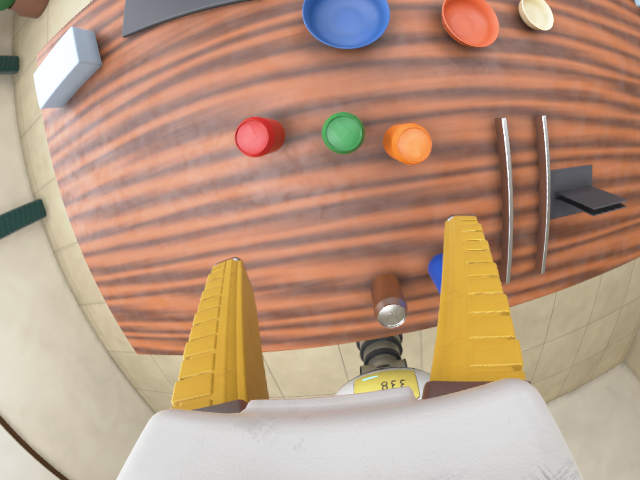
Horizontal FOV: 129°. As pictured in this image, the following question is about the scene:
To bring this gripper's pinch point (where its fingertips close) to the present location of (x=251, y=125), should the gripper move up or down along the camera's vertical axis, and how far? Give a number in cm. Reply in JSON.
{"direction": "up", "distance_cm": 16.9}

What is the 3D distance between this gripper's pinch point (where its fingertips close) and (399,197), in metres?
0.360

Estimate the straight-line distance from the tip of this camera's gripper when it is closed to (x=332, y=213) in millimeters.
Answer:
351

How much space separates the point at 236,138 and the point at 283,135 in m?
0.093

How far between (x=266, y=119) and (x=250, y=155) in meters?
0.058

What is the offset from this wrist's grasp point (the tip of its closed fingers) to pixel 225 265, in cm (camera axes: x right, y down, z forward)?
(-7.0, 0.4, -0.9)

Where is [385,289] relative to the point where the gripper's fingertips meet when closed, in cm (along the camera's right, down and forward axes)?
(10.1, 7.7, 32.0)

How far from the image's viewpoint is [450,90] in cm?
41.2

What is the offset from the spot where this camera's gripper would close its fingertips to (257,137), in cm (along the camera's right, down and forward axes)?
(-10.1, -15.3, 20.1)

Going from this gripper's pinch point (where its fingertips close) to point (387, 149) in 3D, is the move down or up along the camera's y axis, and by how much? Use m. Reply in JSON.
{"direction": "up", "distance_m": 0.152}

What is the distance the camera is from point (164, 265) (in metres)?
0.585

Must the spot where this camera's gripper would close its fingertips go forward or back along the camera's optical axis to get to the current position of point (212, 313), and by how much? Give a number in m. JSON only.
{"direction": "back", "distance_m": 0.059}

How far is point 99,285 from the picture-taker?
0.634 m

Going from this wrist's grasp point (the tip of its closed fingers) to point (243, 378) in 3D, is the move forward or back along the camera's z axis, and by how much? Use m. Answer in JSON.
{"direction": "back", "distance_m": 0.093}

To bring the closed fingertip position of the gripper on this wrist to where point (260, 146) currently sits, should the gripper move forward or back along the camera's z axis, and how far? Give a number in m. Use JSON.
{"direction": "forward", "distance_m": 0.206}

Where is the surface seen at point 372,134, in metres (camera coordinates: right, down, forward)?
(0.090, -0.180, 0.455)

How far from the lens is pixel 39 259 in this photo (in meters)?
1.425

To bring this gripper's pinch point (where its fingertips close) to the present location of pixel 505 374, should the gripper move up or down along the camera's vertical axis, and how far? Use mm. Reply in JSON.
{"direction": "down", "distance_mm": 20}

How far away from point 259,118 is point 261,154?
2.06 inches

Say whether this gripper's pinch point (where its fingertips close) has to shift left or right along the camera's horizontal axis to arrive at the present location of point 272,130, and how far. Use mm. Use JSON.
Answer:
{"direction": "left", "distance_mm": 81}
